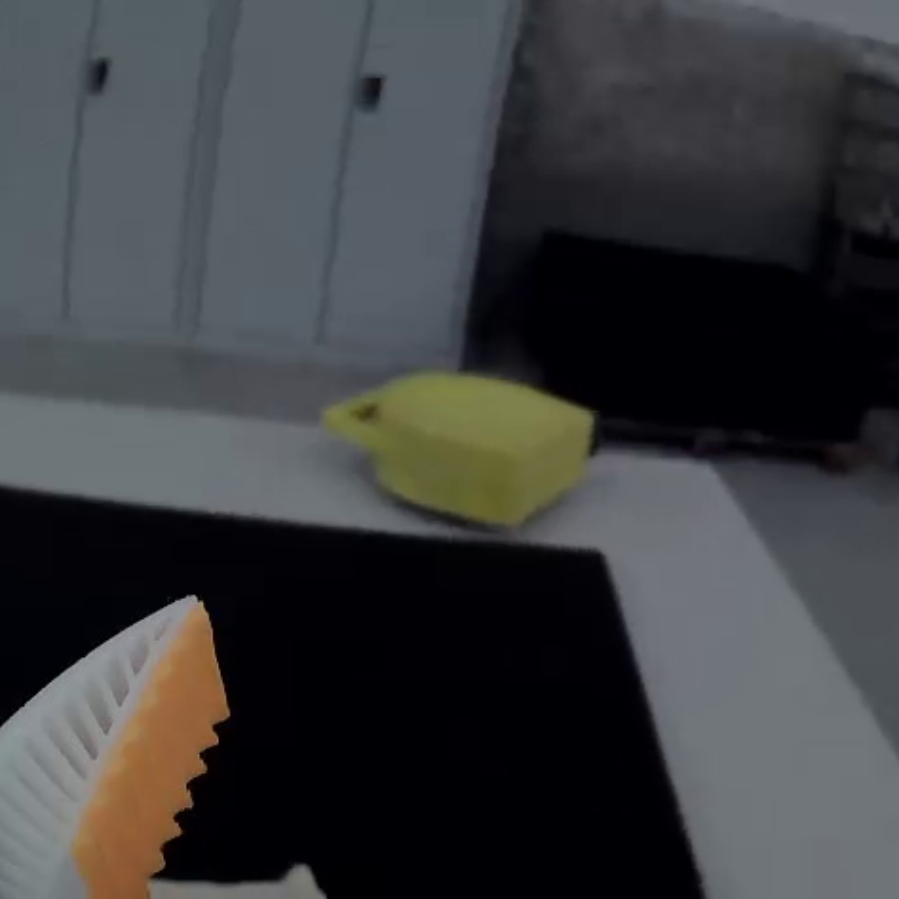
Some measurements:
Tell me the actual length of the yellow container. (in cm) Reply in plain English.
The maximum extent of the yellow container is roughly 26.0cm.
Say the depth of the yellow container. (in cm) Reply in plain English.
The distance between the lens and the yellow container is 92.8cm.
